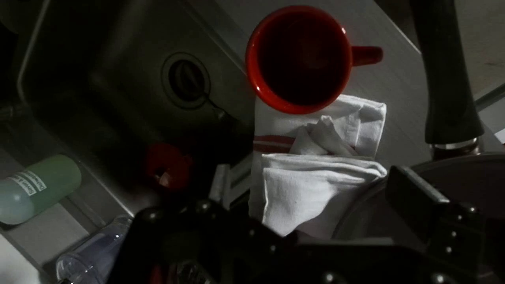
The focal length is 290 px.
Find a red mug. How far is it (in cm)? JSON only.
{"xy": [302, 56], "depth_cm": 28.5}
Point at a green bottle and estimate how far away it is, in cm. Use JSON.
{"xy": [34, 188], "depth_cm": 47.6}
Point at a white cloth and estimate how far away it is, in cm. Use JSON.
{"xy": [339, 131], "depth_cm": 33.2}
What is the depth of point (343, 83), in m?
0.244
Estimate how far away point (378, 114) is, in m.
0.307
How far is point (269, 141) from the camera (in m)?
0.365
